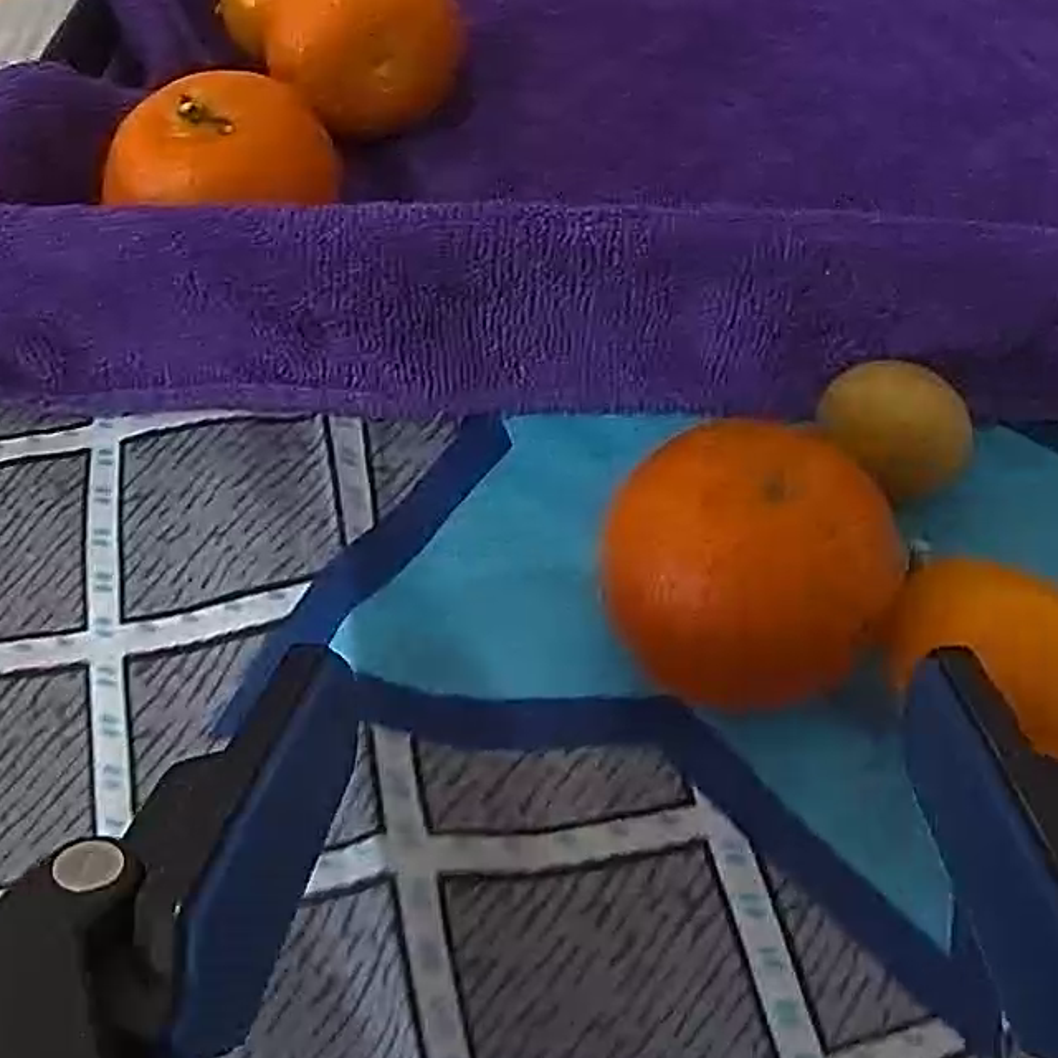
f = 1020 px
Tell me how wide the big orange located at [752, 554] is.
3.7 cm or so.
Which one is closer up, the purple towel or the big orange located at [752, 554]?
It's the big orange.
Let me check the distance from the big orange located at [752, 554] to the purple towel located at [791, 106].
Around 13.0 cm.
